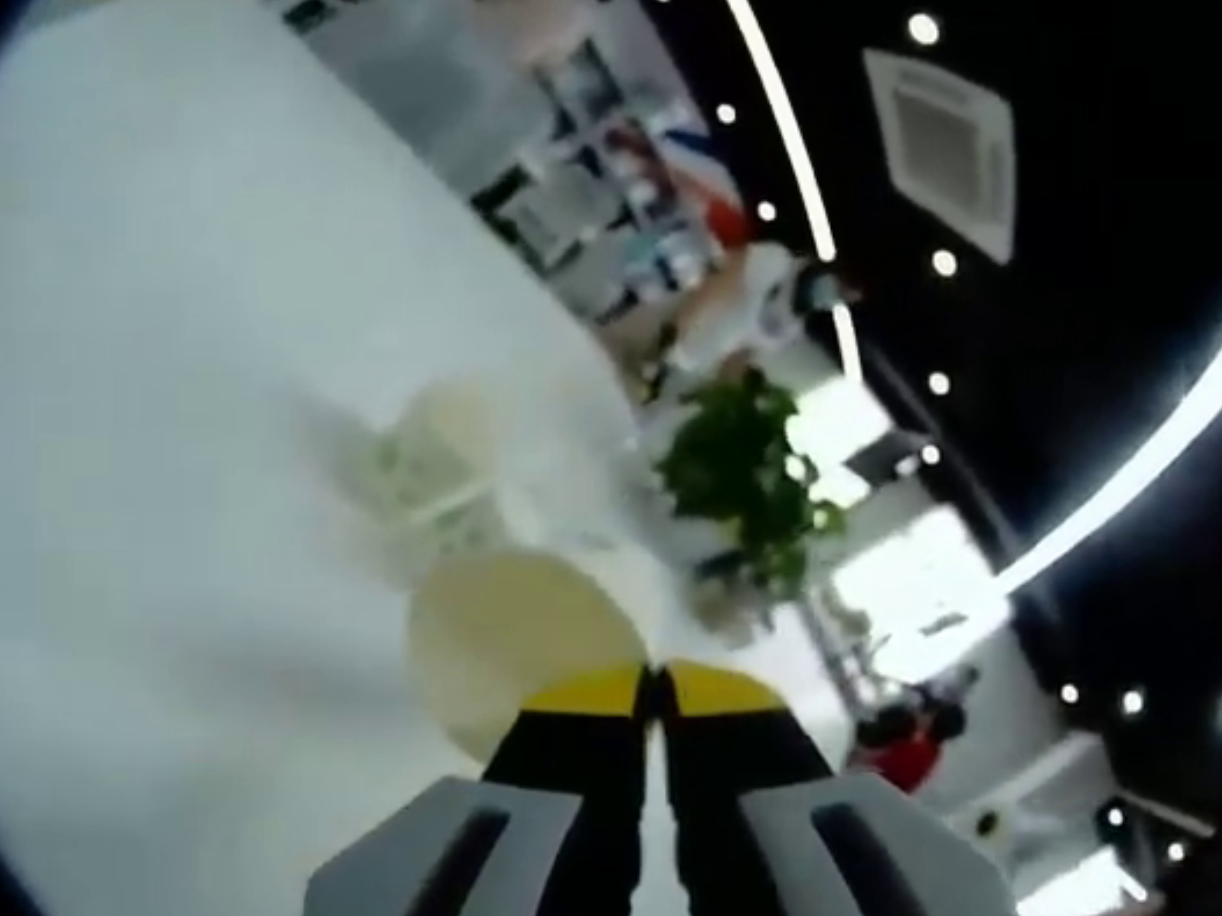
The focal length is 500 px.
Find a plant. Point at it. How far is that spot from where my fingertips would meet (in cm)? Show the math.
Where the fingertips would meet: pixel (635, 643), depth ≈ 12.4 cm
Plant: pixel (733, 471), depth ≈ 70.8 cm
Forward = object depth - fingertip depth = 70.8 - 12.4 = 58.4 cm
Right of the fingertips ≈ 13.1 cm
Down from the fingertips ≈ -2.3 cm
Straight-line distance = √(forward² + right² + down²) = √(58.4² + 13.1² + (-2.3)²) = 59.9 cm
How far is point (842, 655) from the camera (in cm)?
294.8
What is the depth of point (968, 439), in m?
4.42
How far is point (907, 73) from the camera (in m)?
1.49
